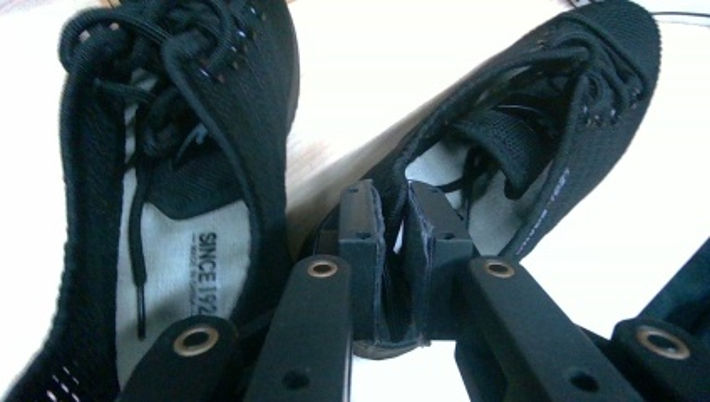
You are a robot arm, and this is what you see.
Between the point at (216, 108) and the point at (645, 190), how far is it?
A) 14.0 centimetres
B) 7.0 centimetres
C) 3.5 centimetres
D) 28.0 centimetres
D
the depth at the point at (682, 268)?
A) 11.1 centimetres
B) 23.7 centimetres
B
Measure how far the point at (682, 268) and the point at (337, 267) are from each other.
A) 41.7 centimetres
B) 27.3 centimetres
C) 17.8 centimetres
B
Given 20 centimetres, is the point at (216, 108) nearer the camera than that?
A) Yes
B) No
A
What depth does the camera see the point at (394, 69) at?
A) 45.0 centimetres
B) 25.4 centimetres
B
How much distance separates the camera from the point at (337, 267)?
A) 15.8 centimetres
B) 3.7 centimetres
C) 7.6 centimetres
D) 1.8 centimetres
C
